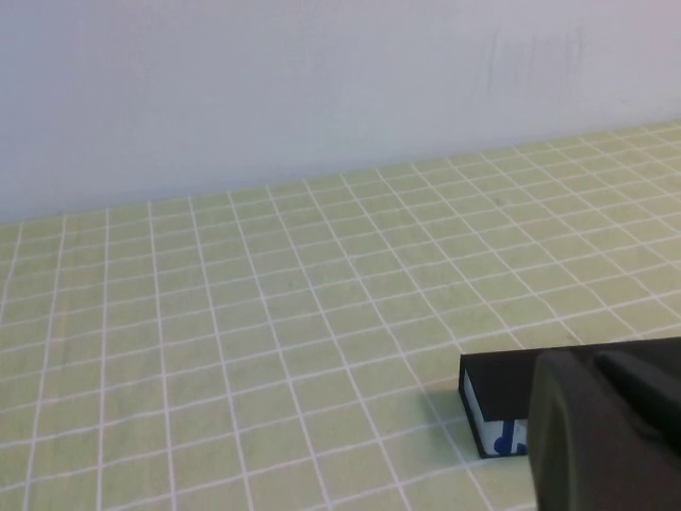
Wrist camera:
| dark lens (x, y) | Dark lens not found. |
| the plain pale wall at (x=320, y=86) distance from lens | 758 millimetres. |
